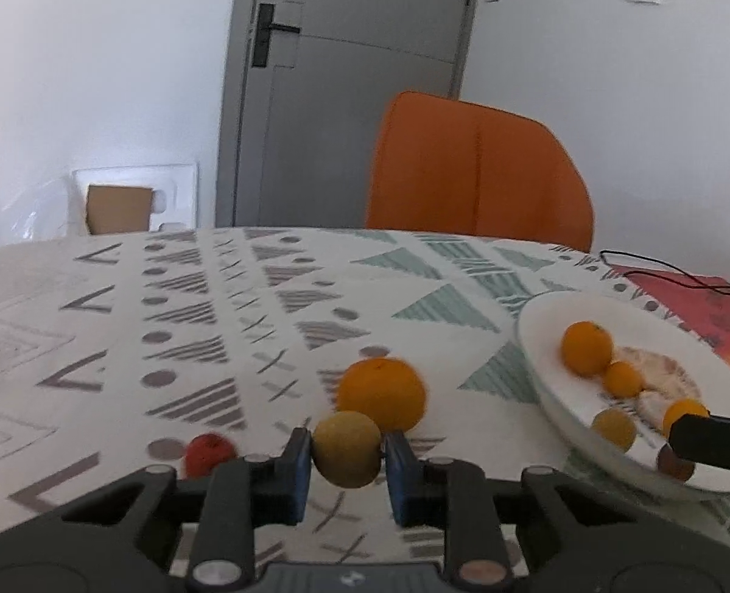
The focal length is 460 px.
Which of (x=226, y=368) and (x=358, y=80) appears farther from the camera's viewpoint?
(x=358, y=80)

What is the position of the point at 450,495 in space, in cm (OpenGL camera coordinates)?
(1.8, -4.0, -8.4)

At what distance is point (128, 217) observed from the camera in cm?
140.6

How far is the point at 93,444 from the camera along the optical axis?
17.0 centimetres

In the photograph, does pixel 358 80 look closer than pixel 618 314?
No

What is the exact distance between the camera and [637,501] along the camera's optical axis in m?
0.191

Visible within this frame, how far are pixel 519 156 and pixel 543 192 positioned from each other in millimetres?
83

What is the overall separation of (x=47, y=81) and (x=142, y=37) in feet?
1.177

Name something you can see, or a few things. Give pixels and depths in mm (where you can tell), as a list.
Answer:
- grey door (355, 49): 1450 mm
- small red fruit (209, 452)
- yellow-brown round fruit (345, 456): 128 mm
- orange chair (477, 170): 785 mm
- large orange (382, 394): 203 mm

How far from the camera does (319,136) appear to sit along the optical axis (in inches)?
61.60

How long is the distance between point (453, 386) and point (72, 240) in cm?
36.4

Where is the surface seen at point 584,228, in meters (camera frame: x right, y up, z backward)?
(0.417, 0.137, -0.787)

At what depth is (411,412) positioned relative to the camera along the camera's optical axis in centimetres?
20.7

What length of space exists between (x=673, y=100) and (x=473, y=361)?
0.972 meters

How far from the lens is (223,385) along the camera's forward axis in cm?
22.0

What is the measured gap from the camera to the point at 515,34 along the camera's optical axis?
129.6 cm

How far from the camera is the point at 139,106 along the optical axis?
1295 millimetres

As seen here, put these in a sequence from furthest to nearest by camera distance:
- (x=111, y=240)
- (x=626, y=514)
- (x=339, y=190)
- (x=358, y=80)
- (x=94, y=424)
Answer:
(x=339, y=190), (x=358, y=80), (x=111, y=240), (x=94, y=424), (x=626, y=514)
